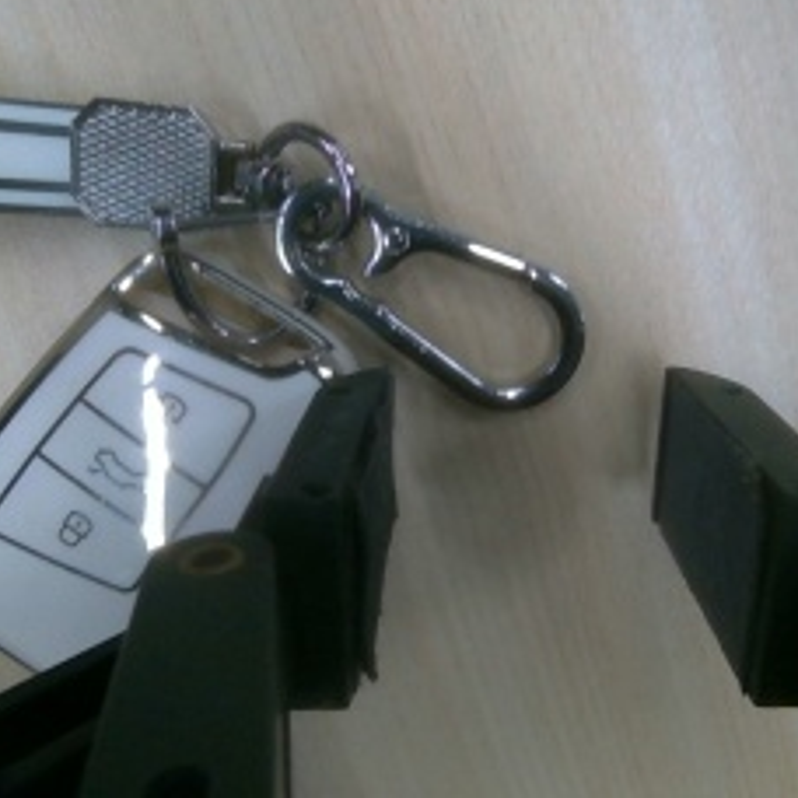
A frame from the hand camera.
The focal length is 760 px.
Which sits closer to the frame's right border: the car key fob or the key clip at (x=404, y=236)?
A: the key clip
B: the car key fob
-> A
Would denying that the key clip is to the left of the car key fob be a mistake?
A: yes
B: no
-> B
